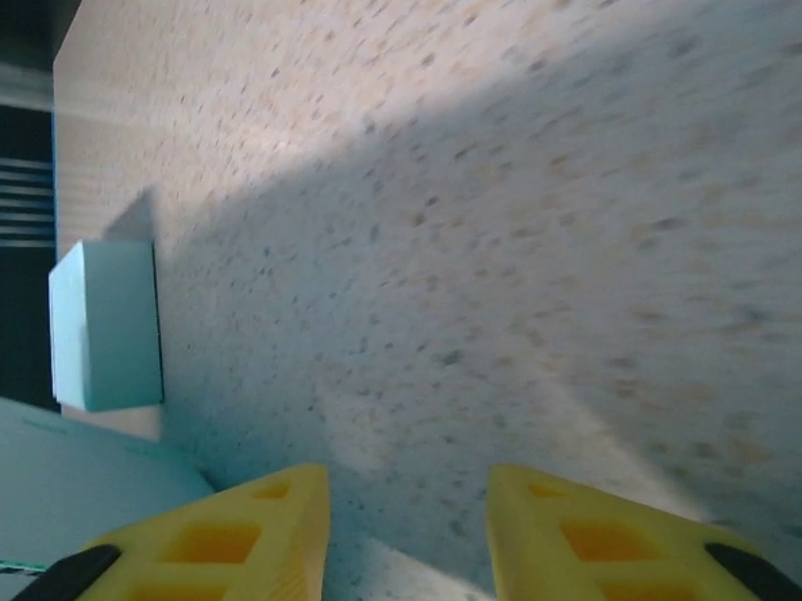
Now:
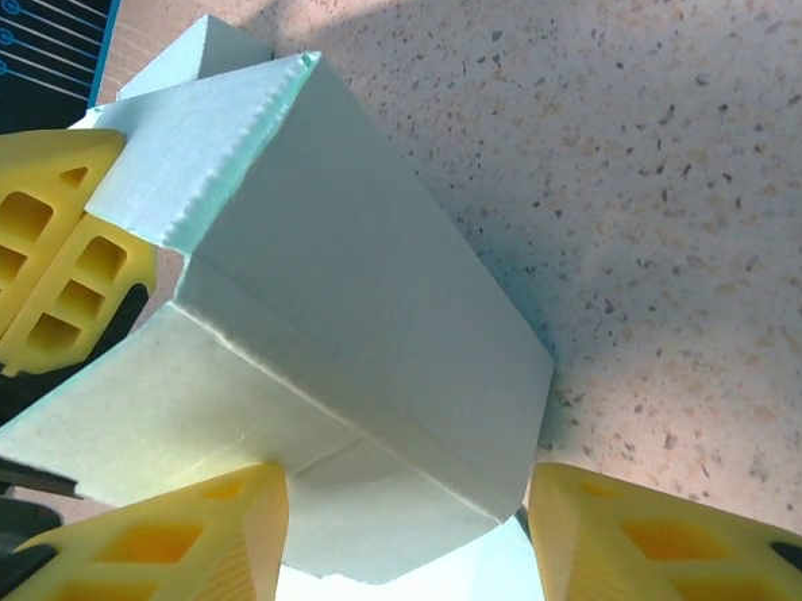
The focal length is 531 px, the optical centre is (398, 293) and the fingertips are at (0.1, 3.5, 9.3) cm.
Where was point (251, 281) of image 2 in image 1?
out of view
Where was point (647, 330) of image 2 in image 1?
[382, 529]
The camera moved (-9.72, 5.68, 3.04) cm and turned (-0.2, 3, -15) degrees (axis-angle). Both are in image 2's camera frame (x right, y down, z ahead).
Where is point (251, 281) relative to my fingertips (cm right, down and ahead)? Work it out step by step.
In image 1: out of view, so can't triangulate
Depth ≈ 7.3 cm
Right of the camera = (x - centre x) · depth / focal length = (251 - 398) · 7.3 / 531 = -2.0 cm
Down from the camera = (y - centre y) · depth / focal length = (281 - 293) · 7.3 / 531 = -0.2 cm
Offset = (right, down, depth) - fingertips = (-2.0, -0.2, 7.3) - (0.1, 3.5, 9.3) = (-2.1, -3.7, -2.0) cm
Between the fingers? no
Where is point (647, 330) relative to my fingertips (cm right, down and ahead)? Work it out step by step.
In image 1: (382, 529)
Lens distortion: small
With the camera's turn undone = (382, 529) rotated by (0.2, -3, 15) degrees = (294, 512)
Parallax in x = 294 - 647 = -353 px
Pixels from centre = 294 - 398 = -104 px
Depth = (focal length · move right - pixels from centre · move ahead) / parallax = (531 · (-9.72) - (-104) · 3.04) / (-353) = (-5161.32 - (-316.16)) / (-353) = -4845.16 / (-353) = 13.7 cm
Right of the camera = (x - centre x) · depth / focal length = (647 - 398) · 13.7 / 531 = 6.4 cm
Down from the camera = (y - centre y) · depth / focal length = (330 - 293) · 13.7 / 531 = 1.0 cm
Offset = (right, down, depth) - fingertips = (6.4, 1.0, 13.7) - (0.1, 3.5, 9.3) = (6.3, -2.5, 4.4) cm
Between the fingers? no
